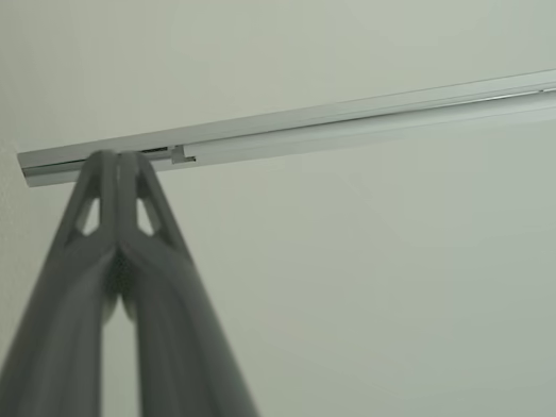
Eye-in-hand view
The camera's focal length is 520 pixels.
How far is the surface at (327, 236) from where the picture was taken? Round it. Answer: 89 centimeters
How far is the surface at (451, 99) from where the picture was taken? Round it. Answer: 79 centimeters
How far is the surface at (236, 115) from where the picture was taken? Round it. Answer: 74 centimeters
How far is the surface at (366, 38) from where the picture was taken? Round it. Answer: 72 centimeters
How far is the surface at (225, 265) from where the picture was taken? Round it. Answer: 88 centimeters
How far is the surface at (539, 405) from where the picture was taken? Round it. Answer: 116 centimeters
